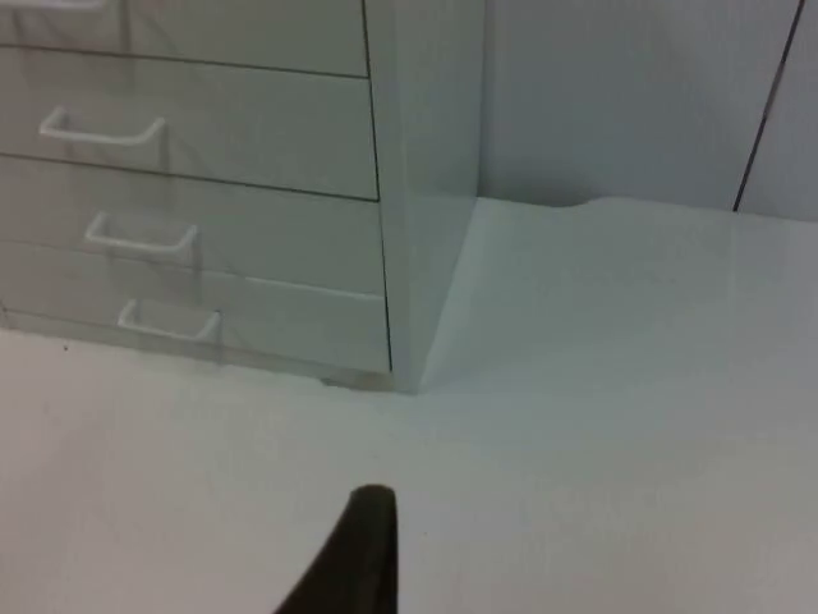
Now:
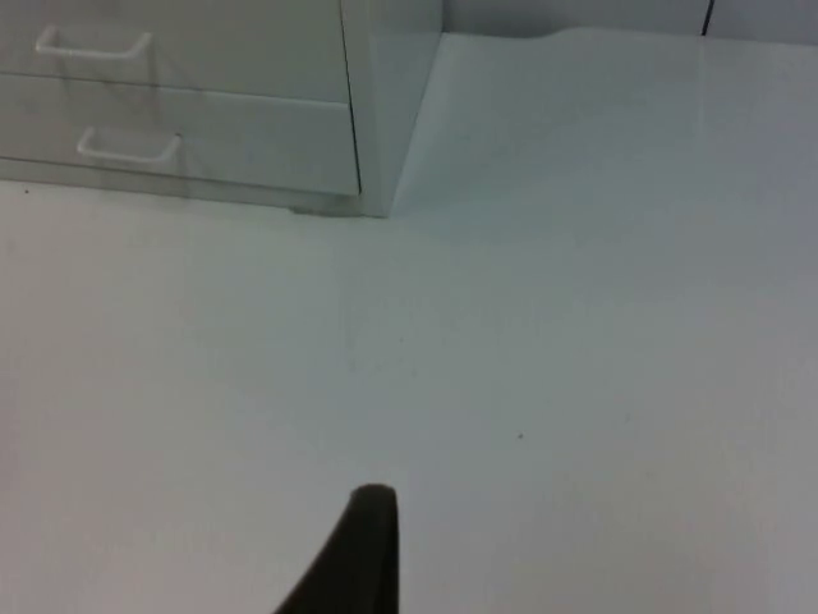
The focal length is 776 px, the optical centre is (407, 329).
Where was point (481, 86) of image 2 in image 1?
[513, 254]
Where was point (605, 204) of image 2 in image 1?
[635, 389]
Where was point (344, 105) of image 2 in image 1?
[378, 297]
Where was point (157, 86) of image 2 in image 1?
[200, 269]
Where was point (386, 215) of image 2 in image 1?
[415, 391]
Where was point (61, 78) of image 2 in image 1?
[109, 257]
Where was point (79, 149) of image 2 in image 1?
[121, 321]
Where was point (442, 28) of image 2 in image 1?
[477, 193]
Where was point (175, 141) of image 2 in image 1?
[215, 317]
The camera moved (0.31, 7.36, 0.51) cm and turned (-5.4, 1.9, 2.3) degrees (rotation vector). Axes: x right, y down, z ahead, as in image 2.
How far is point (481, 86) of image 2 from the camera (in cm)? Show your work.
Same point in image 1: (513, 254)
Lens distortion: small
Without the rotation = (513, 254) rotated by (5.4, -1.9, -2.3) degrees = (484, 176)
Shift in y = 176 - 86 = 90 px
Pixels from centre = 176 - 329 = -153 px
Depth = (focal length × move down - pixels from centre × move ahead) / shift = (776 × 7.36 - (-153) × 0.51) / 90 = (5711.36 - (-78.03)) / 90 = 5789.39 / 90 = 64.3 cm
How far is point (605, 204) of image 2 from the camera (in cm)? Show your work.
Same point in image 1: (635, 389)
Lens distortion: small
Without the rotation = (635, 389) rotated by (5.4, -1.9, -2.3) degrees = (608, 307)
Shift in y = 307 - 204 = 103 px
Pixels from centre = 307 - 329 = -22 px
Depth = (focal length × move down - pixels from centre × move ahead) / shift = (776 × 7.36 - (-22) × 0.51) / 103 = (5711.36 - (-11.22)) / 103 = 5722.58 / 103 = 55.6 cm
